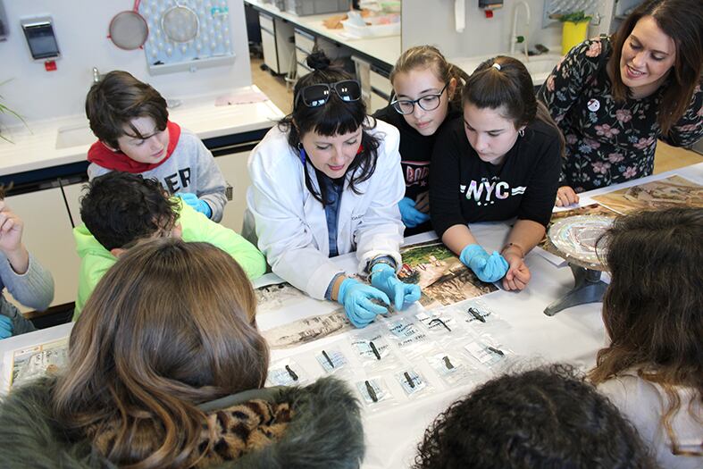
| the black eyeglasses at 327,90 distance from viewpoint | 1.66 m. |
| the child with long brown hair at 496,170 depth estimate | 1.92 m. |
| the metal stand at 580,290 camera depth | 1.70 m. |
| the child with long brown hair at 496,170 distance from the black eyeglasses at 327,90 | 0.54 m. |
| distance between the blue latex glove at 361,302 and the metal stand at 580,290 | 0.53 m. |
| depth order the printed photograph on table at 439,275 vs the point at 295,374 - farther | The printed photograph on table at 439,275. |
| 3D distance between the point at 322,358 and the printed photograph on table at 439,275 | 0.42 m. |
